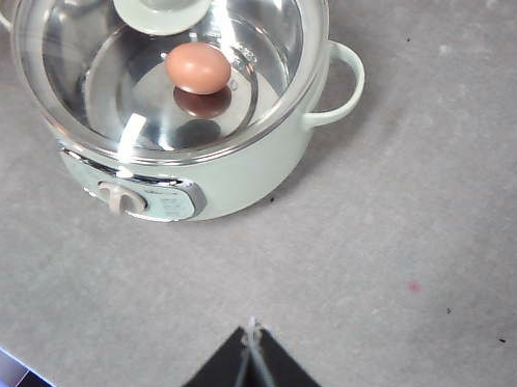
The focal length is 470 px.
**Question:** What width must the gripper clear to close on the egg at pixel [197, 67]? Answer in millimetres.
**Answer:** Probably around 51 millimetres.

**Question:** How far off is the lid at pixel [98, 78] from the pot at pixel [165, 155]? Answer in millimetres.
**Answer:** 164 millimetres or so.

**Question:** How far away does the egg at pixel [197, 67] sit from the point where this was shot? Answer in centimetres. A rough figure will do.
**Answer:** Roughly 37 centimetres from the viewpoint.

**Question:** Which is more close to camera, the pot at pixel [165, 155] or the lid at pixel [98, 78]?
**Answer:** It's the pot.

